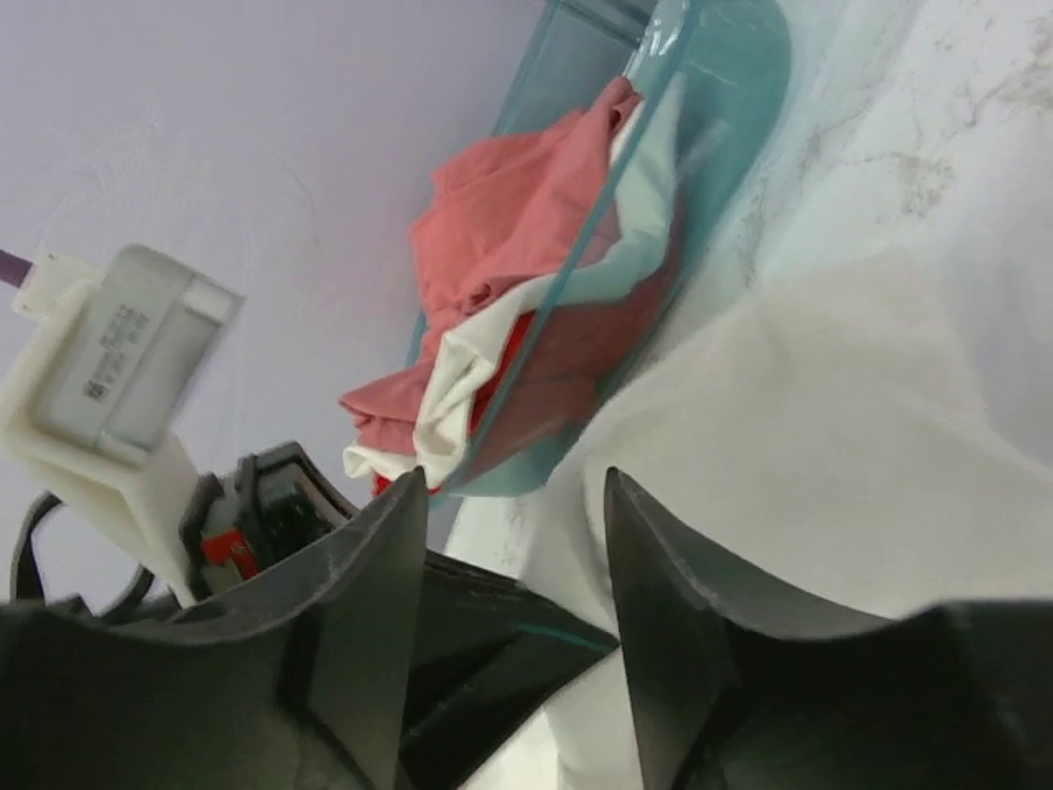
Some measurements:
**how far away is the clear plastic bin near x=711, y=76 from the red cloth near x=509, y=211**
0.175 metres

